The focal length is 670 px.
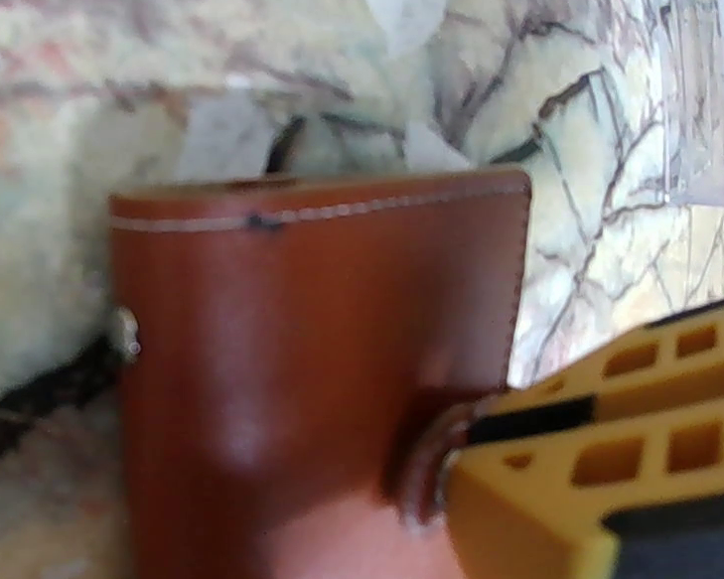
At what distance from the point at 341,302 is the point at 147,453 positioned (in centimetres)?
2.9

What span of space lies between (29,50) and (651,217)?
222 millimetres

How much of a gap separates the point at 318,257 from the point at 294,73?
3.0 cm

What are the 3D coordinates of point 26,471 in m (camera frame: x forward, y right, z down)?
(0.069, -0.039, 0.022)

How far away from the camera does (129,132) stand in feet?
0.234

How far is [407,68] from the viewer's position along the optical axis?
10.7 cm

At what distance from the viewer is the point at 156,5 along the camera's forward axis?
7.1cm

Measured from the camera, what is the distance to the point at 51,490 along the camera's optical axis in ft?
0.235

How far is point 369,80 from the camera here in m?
0.100

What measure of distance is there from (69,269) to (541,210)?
0.375 ft

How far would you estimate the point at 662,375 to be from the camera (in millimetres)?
87

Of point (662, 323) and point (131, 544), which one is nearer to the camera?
point (131, 544)

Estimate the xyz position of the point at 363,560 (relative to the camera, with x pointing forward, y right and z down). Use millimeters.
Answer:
(100, 2, 43)

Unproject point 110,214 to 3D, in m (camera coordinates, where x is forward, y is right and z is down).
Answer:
(0.063, -0.025, -0.008)

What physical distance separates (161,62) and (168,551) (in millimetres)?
58

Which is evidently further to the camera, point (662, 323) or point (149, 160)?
point (662, 323)

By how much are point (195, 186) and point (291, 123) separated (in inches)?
0.94

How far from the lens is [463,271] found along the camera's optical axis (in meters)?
0.100

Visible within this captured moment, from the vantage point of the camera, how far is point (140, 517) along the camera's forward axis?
0.071 m

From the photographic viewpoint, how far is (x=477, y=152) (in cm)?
12.7

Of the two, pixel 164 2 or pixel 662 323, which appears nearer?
pixel 164 2
